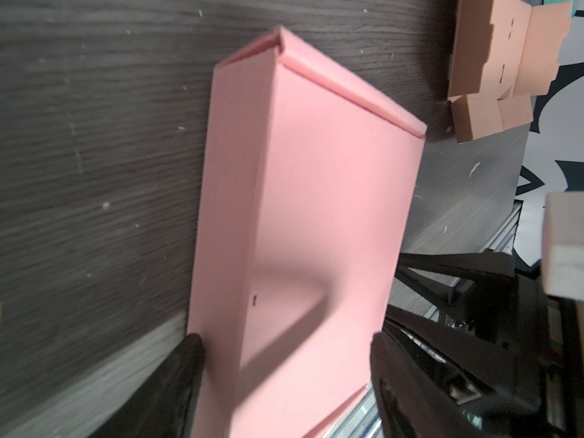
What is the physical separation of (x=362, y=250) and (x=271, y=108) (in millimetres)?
76

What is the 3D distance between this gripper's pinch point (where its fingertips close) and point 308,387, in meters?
0.030

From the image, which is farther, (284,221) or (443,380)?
(443,380)

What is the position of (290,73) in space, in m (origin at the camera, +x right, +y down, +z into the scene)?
(-0.001, -0.038, 0.068)

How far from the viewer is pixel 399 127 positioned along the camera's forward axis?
0.114 m

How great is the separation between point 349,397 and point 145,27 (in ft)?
0.609

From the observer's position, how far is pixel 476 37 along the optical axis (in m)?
0.158

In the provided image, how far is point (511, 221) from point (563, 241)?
599 millimetres

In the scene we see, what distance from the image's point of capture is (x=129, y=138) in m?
0.082

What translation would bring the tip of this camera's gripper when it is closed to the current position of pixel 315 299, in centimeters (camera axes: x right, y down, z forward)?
(1.3, -1.7, 0.4)

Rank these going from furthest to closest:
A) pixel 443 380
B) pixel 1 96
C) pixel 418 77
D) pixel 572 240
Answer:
pixel 418 77 → pixel 443 380 → pixel 572 240 → pixel 1 96

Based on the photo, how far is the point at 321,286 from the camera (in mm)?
101

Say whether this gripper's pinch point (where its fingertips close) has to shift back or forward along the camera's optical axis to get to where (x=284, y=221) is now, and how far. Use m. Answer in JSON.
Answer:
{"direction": "back", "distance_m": 0.017}

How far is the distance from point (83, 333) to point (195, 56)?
10.4 centimetres

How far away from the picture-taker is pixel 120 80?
77mm

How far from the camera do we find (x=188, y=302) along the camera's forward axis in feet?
0.366

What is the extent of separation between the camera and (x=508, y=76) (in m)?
0.315

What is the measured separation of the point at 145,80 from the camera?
8.1 centimetres

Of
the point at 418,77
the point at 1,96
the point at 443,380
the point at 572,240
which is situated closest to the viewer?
the point at 1,96

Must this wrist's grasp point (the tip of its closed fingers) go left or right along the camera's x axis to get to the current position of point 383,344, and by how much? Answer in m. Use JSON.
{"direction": "right", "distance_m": 0.035}

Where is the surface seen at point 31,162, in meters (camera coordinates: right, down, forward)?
(-0.076, -0.015, 0.069)

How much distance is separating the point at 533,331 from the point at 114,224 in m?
0.204

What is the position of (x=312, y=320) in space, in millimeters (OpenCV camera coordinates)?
(9, 38, 102)

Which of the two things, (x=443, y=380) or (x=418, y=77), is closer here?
(x=443, y=380)

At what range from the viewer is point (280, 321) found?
9.0 centimetres

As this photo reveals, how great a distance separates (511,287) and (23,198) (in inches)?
9.28
